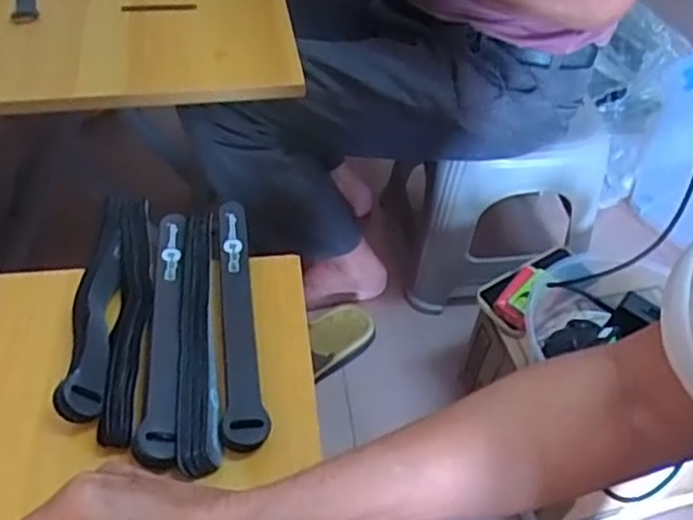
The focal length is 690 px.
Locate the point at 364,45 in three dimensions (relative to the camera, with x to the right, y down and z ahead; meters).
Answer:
(0.021, -0.258, 0.829)

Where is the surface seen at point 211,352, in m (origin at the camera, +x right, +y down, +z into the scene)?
(-0.086, 0.058, 0.435)

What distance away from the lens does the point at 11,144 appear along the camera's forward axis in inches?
52.00

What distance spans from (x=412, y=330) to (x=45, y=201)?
574 mm

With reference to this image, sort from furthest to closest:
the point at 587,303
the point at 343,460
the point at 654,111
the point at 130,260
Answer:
the point at 654,111, the point at 587,303, the point at 130,260, the point at 343,460

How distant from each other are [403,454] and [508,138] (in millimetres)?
614

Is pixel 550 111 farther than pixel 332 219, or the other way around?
pixel 332 219

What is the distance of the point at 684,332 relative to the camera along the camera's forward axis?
294 millimetres

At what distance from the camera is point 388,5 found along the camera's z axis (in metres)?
0.831

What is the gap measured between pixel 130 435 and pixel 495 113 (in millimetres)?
587

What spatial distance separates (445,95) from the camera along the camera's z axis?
79.6 centimetres

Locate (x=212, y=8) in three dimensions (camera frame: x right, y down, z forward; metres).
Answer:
(-0.144, -0.269, 0.735)

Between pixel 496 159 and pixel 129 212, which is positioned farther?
pixel 496 159

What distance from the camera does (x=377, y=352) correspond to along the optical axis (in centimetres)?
103.4

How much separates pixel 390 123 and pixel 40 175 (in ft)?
1.764

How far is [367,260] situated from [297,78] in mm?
446

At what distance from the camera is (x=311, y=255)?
100.8 cm

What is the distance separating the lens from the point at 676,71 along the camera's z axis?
121.7 cm

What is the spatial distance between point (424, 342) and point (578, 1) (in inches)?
21.75

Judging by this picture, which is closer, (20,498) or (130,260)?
(20,498)

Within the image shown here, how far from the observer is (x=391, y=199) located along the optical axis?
1.259 metres

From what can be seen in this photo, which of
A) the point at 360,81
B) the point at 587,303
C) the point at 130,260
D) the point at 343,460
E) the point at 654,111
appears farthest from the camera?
the point at 654,111

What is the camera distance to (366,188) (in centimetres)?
122.7
